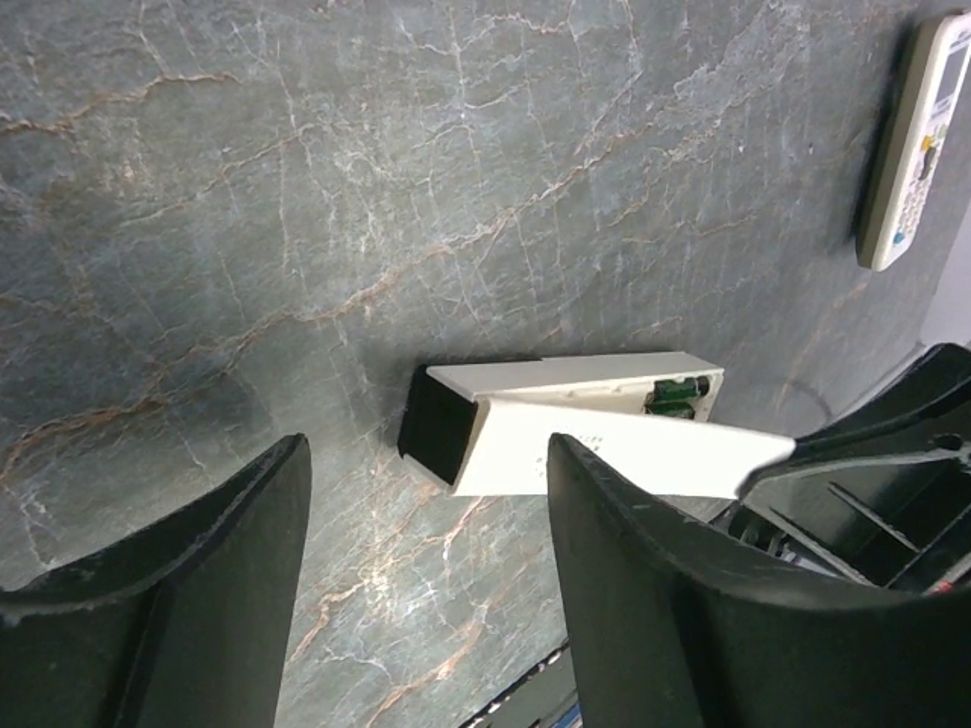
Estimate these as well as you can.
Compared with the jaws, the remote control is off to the right.
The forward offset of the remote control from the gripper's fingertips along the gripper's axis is 24 cm.
